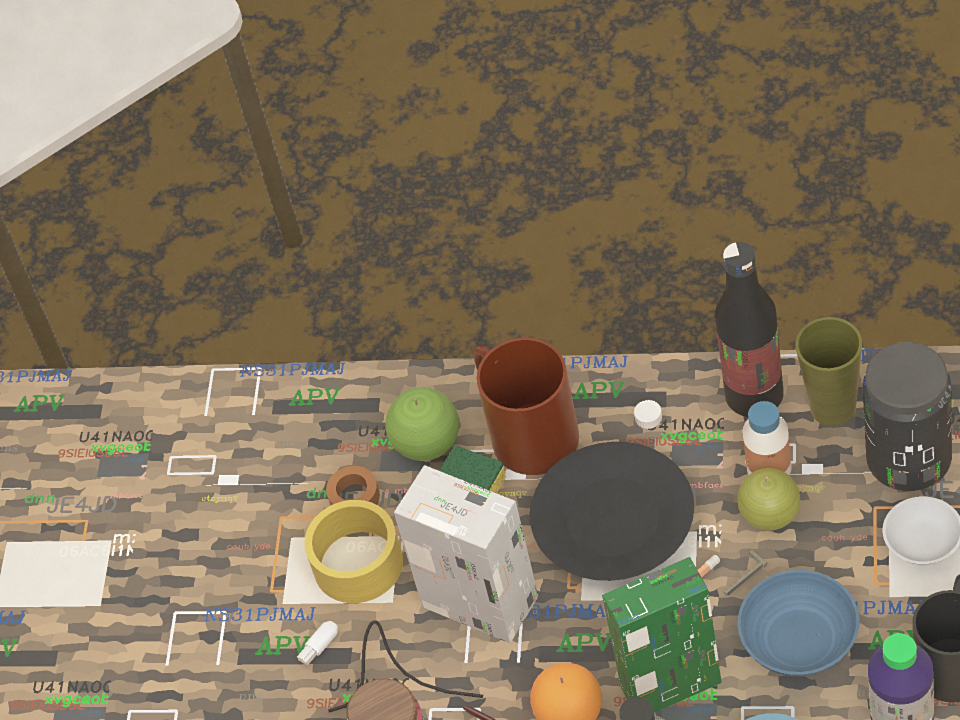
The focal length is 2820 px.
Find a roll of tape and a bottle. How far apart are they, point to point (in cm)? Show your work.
Roll of tape: at (346, 524), depth: about 282.8 cm
Bottle: at (901, 681), depth: about 254.2 cm
Difference across the image: about 53.0 cm
Depth difference = 282.8 - 254.2 = 28.6 cm
Distance = sqrt(difference across the image^2 + depth difference^2) = sqrt(53.0^2 + 28.6^2) = 60.2 cm
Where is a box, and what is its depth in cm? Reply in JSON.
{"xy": [467, 553], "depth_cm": 262.9}
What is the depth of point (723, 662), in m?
2.696
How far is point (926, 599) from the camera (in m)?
2.603
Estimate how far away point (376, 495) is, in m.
2.851
